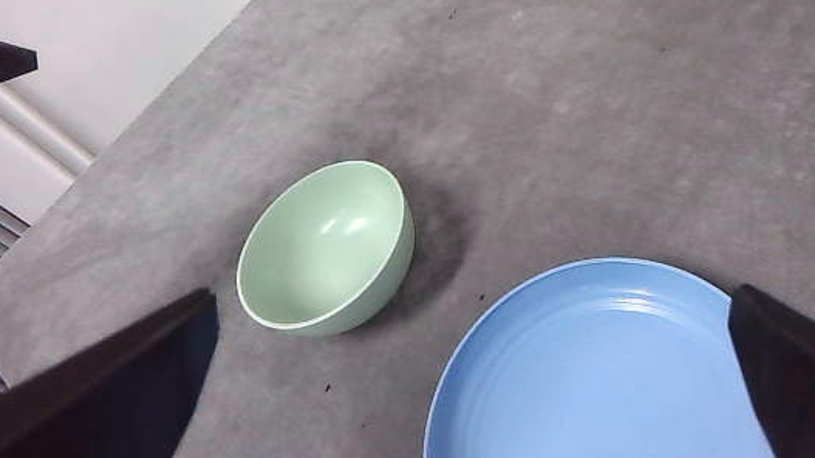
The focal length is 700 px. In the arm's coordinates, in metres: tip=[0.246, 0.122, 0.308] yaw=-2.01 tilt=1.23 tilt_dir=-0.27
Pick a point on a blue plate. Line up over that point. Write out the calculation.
Blue plate: pixel (589, 398)
Spot straight below the gripper: below the picture
Offset right in the picture ≈ -0.053 m
Offset up in the picture ≈ 0.119 m
Picture right, in the arm's axes = (cos(yaw), sin(yaw)) = (cos(-2.01), sin(-2.01)) = (-0.425, -0.905)
Picture up, in the arm's axes = (-sin(yaw), cos(yaw)) = (0.905, -0.425)
Move = offset right × picture right + offset up × picture up = -0.053 × (-0.425, -0.905) + 0.119 × (0.905, -0.425) = (0.130, -0.003) m
New position = tip + move = (0.246, 0.122) + (0.130, -0.003) = (0.376, 0.119) m
Length of the move = √(0.130² + (-0.003)²) = 0.130 m
Lined up to begin with (within 0.02 m)? 0.130 ≥ 0.02, so no
